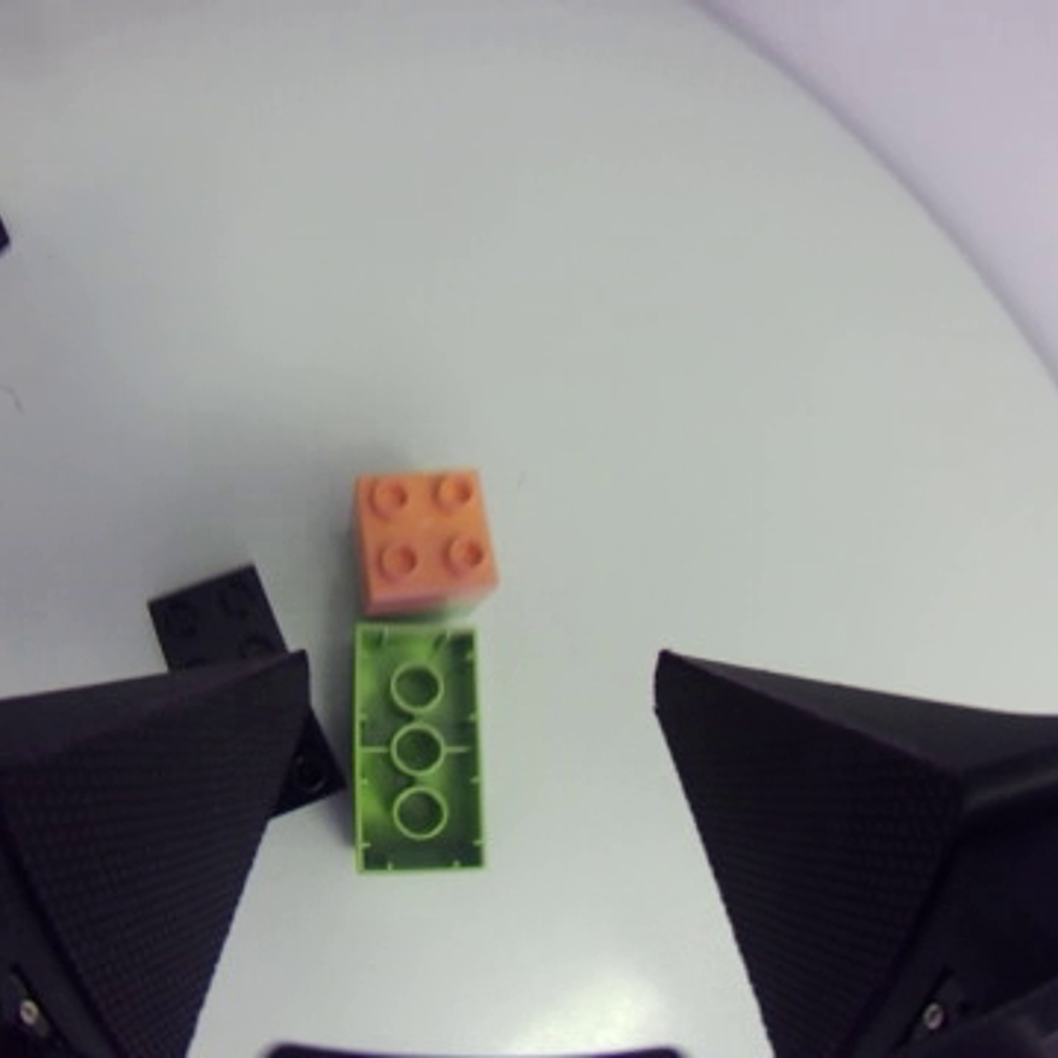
Before I do anything, I need to know how wide the square orange brick at [424, 539] is. Use cm. Answer in JSON.

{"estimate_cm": 3.2}

Depth of the lime brick at [415, 742] from the viewer? Use cm. Answer in JSON.

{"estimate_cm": 15.8}

How far away does the square orange brick at [424, 539] sit from the point where this was shot? Use cm. Answer in JSON.

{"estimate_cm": 15.9}

What's the depth of the black brick at [230, 624] in this frame? Use cm. Answer in JSON.

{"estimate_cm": 15.9}

what's the real distance the square orange brick at [424, 539] to the black brick at [230, 624]
Use cm. Answer in JSON.

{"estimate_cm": 5.5}

